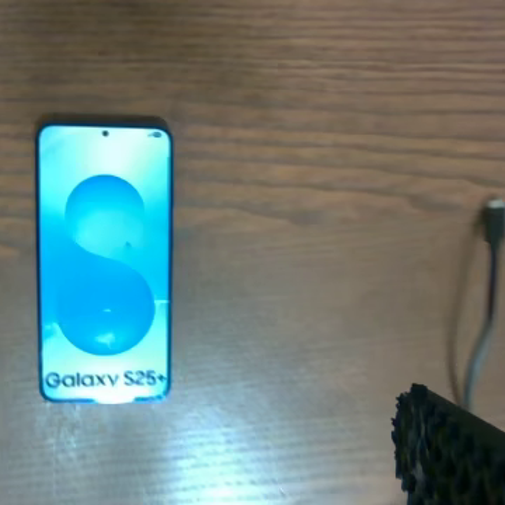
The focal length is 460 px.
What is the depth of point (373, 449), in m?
0.300
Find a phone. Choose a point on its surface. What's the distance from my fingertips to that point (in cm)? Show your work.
Where the fingertips would meet: pixel (187, 414), depth ≈ 9.5 cm
Phone: pixel (105, 155), depth ≈ 25.0 cm
Ahead = object depth - fingertip depth = 25.0 - 9.5 = 15.5 cm
Right of the fingertips ≈ -4.6 cm
Down from the fingertips ≈ -8.7 cm
Distance = √(ahead² + right² + down²) = √(15.5² + (-4.6)² + (-8.7)²) = 18.4 cm
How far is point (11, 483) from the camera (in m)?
0.268
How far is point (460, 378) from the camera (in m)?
0.304
